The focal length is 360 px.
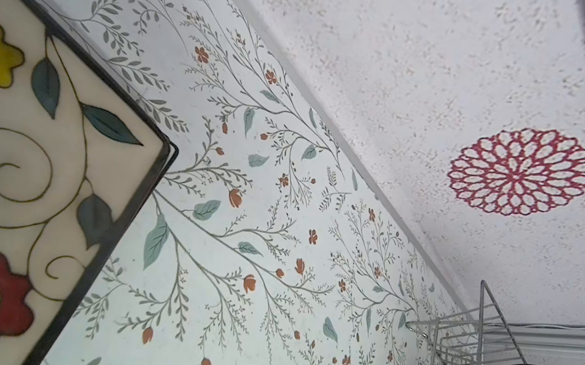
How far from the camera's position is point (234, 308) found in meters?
0.31

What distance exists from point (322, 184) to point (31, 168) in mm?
310

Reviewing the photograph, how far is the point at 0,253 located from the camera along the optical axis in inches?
6.53

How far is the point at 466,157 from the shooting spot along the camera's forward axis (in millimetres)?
520

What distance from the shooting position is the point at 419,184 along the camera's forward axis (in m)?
0.58

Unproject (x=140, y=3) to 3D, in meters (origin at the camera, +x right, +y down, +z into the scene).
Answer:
(-0.125, -0.137, 0.295)

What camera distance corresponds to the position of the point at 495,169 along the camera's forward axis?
0.52m

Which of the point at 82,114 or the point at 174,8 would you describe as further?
the point at 174,8

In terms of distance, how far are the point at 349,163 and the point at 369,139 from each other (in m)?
0.07

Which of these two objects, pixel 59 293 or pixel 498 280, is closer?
pixel 59 293

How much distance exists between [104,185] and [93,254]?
39 millimetres

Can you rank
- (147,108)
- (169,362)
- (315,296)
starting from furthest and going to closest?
(315,296)
(147,108)
(169,362)

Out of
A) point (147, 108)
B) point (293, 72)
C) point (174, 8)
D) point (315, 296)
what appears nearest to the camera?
point (147, 108)

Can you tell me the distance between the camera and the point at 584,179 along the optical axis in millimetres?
491

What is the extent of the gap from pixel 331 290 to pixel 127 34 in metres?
0.32

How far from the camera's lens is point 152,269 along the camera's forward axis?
25.7 cm

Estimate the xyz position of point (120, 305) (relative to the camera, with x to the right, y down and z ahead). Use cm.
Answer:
(-11.7, 7.8, 23.6)

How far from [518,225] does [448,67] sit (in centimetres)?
30.7

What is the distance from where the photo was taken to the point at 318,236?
415 millimetres

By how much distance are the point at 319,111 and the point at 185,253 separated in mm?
264

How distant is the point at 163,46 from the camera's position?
304mm

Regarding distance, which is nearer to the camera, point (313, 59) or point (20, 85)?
point (20, 85)

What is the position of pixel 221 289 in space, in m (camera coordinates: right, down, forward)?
(-0.061, 0.085, 0.299)
